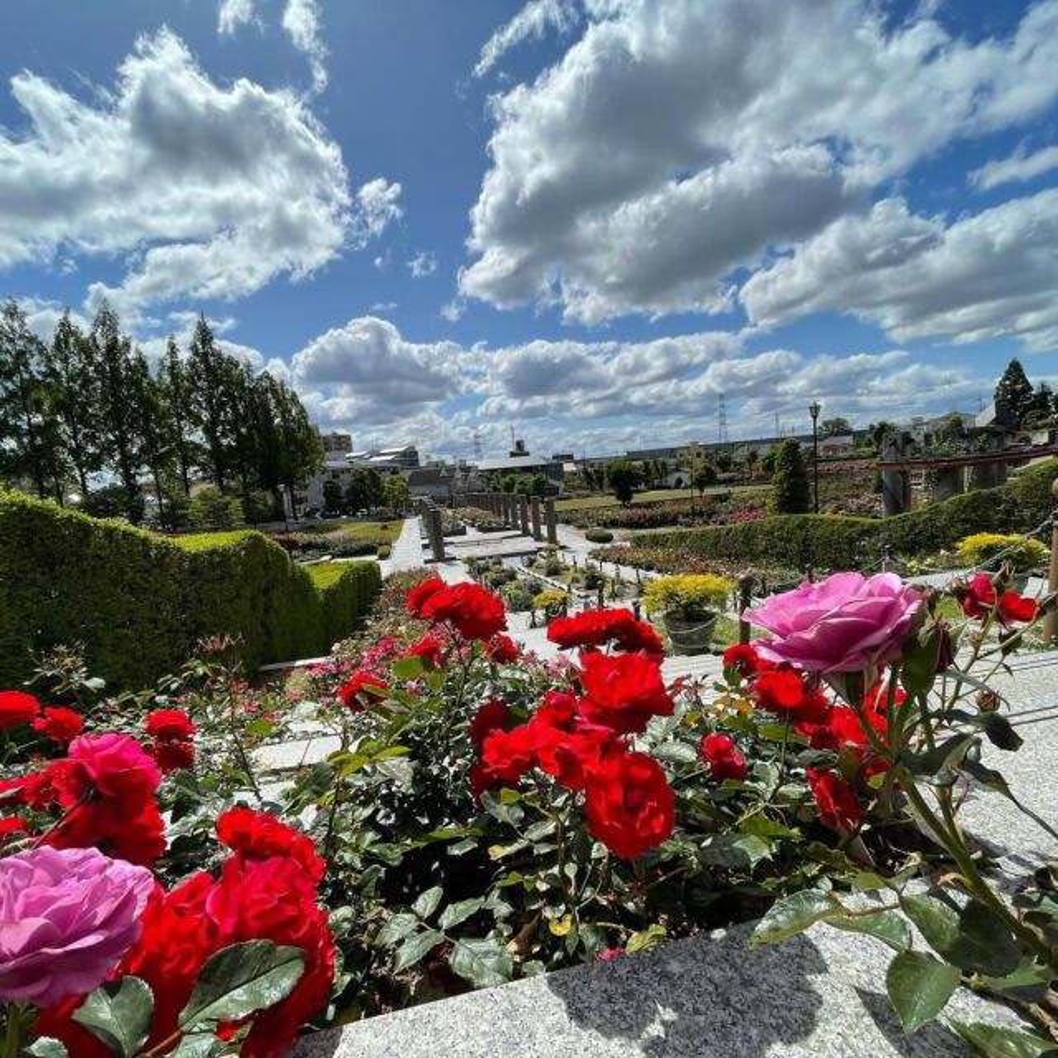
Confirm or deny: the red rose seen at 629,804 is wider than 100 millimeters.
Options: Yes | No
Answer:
No
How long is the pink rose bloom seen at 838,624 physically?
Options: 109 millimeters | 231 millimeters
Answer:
109 millimeters
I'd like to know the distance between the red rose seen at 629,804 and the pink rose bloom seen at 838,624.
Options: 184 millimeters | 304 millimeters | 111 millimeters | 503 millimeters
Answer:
184 millimeters
